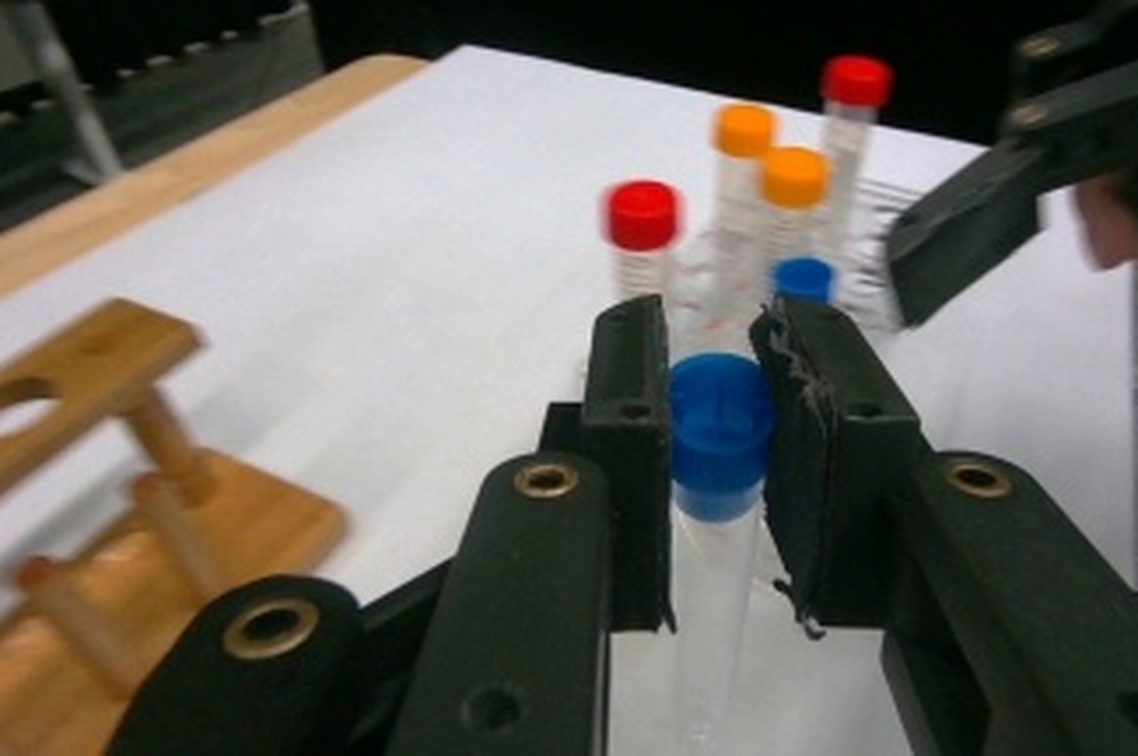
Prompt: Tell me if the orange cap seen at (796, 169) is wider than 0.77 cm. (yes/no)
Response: yes

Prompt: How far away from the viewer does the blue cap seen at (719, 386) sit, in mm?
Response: 92 mm

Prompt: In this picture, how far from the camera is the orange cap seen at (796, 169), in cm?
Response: 22.8 cm

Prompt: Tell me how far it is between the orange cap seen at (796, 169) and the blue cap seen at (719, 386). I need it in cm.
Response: 15.1 cm

